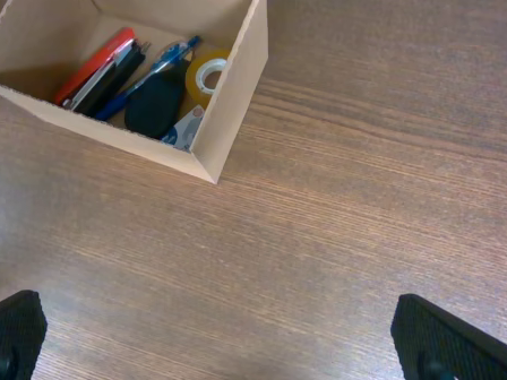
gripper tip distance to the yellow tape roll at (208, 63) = 282 millimeters
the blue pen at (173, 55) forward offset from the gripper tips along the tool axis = 299 millimeters
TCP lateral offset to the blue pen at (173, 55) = 47 millimeters left
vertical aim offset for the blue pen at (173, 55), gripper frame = 29 millimeters up
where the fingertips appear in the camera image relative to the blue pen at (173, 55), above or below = below
